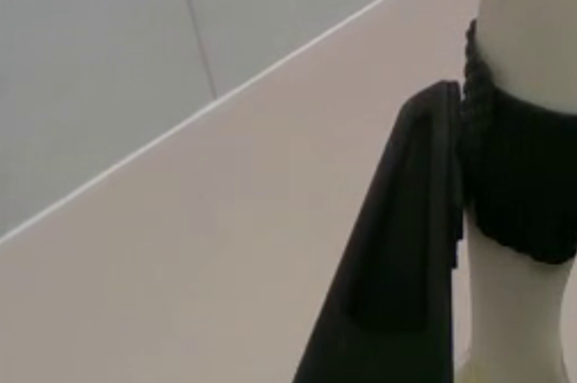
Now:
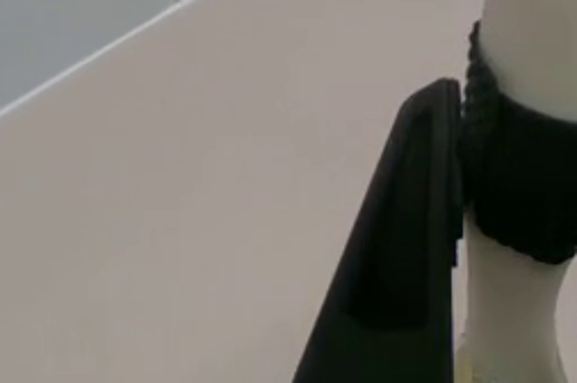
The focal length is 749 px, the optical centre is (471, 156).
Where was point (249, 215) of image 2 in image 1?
[283, 307]
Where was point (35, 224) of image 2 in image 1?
[80, 318]
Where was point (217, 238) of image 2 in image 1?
[253, 329]
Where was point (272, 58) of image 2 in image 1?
[304, 152]
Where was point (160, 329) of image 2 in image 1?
out of view
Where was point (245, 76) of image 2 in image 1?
[278, 170]
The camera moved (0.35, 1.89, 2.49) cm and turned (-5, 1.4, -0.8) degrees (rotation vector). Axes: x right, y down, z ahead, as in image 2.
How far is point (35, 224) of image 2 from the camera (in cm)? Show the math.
Same point in image 1: (80, 318)
Lens distortion: small
With the camera's turn undone = (80, 318) rotated by (5, -1.4, 0.8) degrees = (61, 247)
Shift in x = 61 − 35 = 26 px
Pixels from centre = 61 − 471 = -410 px
Depth = (focal length × move right − pixels from centre × move ahead) / shift = (749 × 0.35 − (-410) × 2.49) / 26 = (262.15 − (-1020.9)) / 26 = 1283.05 / 26 = 49.3 cm
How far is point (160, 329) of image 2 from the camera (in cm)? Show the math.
Same point in image 1: out of view, so can't triangulate
Estimated depth ≈ 46.1 cm
